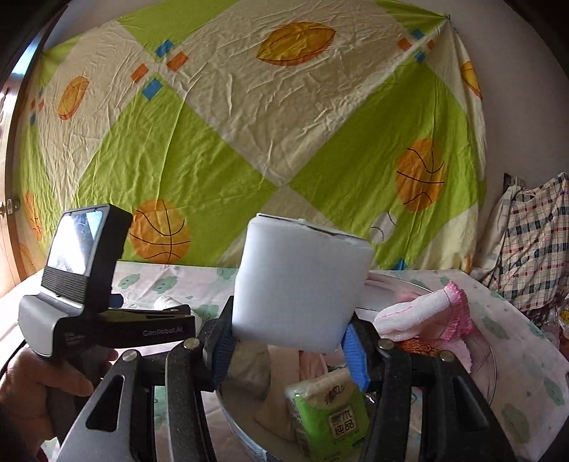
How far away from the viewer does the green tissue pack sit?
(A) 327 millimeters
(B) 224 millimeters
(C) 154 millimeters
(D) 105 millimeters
D
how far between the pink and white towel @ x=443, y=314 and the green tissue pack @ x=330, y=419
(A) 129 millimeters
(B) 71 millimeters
A
